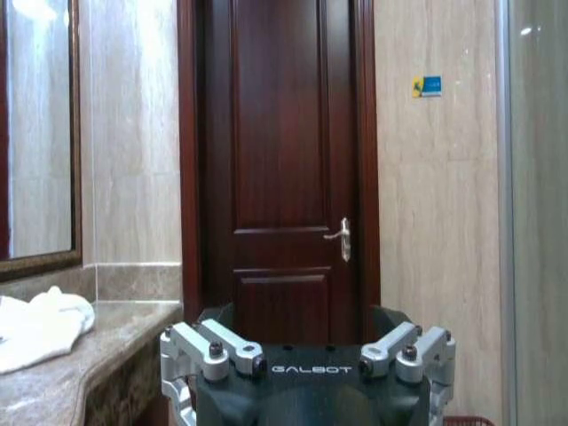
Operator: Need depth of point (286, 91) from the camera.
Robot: around 135.3 centimeters
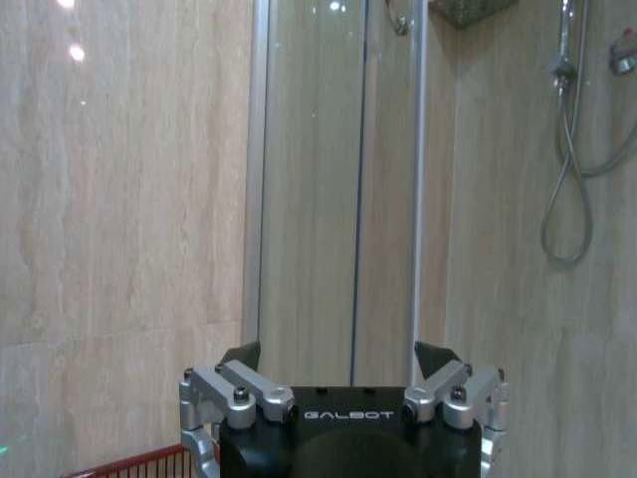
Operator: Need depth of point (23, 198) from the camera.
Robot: around 60.4 centimeters
